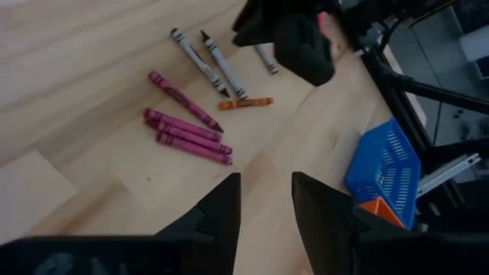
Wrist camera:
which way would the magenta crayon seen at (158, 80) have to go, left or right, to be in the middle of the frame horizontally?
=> right
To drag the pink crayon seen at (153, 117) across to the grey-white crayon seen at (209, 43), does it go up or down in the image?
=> up
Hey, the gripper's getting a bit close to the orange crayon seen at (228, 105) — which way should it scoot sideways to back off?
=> right
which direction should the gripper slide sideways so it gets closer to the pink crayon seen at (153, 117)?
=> left
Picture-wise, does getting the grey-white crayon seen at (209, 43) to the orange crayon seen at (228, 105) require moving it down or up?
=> down
